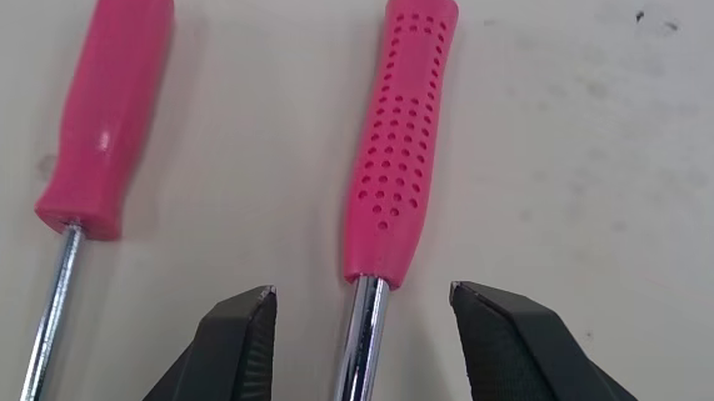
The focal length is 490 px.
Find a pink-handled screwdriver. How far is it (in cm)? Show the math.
Location: (390, 188)
Edges: (344, 236), (415, 248)
Size in pixels = sqrt((415 - 344)**2 + (248 - 236)**2) = 72 px
Physical size ~ 1.9 cm
Distance from the camera = focal length * physical size / size in pixels = 490 * 1.9 / 72 = 12.9 cm
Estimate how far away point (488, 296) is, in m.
0.087
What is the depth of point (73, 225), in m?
0.129
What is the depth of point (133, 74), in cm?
14.0
